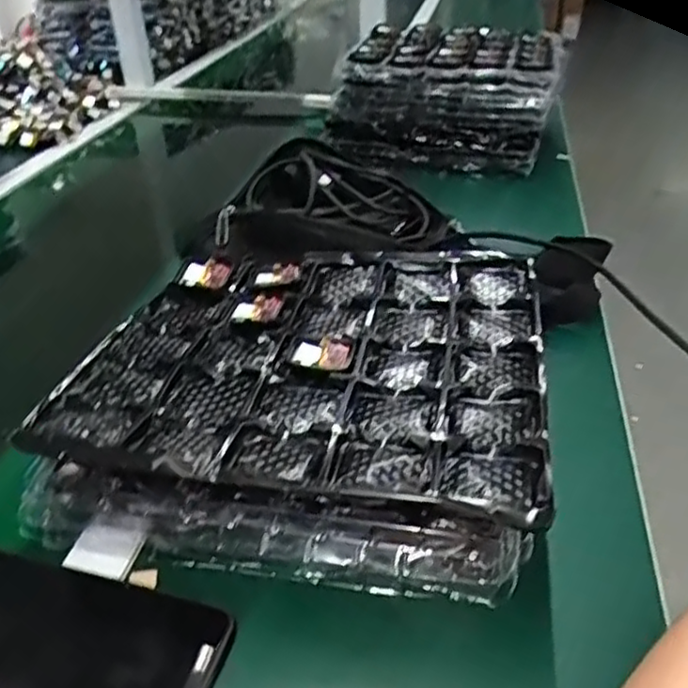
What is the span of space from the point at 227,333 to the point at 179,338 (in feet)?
0.11

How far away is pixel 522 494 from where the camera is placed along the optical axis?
1.153 ft

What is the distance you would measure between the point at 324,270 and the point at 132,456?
0.25 m

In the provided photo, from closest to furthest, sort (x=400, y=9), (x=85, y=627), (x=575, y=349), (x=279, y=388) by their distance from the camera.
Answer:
1. (x=85, y=627)
2. (x=279, y=388)
3. (x=575, y=349)
4. (x=400, y=9)

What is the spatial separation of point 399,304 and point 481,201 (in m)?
0.55

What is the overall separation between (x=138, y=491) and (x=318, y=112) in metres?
0.95

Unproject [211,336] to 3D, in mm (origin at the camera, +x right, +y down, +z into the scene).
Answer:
(-92, -6, 492)

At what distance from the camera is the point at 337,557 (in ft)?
1.21

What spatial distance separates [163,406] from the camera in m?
0.42

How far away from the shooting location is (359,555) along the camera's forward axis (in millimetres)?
366

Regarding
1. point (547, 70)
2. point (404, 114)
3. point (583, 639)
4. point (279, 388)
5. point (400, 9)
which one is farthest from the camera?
point (400, 9)

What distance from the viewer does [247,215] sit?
0.66 m

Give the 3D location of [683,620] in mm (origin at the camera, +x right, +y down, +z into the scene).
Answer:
(160, 130, 332)

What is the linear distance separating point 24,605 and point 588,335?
46.6cm

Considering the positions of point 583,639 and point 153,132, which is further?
point 153,132

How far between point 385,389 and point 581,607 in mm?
215

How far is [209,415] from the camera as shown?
0.42m

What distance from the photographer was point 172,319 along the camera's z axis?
0.52 m

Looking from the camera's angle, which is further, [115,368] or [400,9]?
[400,9]

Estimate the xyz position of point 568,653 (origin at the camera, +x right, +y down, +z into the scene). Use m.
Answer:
(0.152, 0.210, 0.480)

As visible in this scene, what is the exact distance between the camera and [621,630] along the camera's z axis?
48.4cm

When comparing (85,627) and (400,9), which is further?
(400,9)

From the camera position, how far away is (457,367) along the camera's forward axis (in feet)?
1.47
